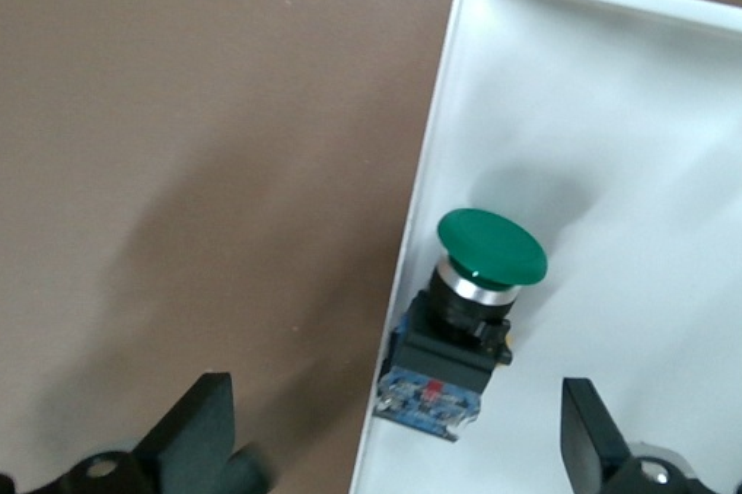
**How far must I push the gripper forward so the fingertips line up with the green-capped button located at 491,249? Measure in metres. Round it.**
0.03

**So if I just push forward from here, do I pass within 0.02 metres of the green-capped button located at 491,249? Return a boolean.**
False

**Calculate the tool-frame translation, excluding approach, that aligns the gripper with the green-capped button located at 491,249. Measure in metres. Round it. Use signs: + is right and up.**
[0.03, 0.04]

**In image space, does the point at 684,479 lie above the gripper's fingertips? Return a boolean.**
False

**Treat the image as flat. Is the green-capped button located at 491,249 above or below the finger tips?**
Above

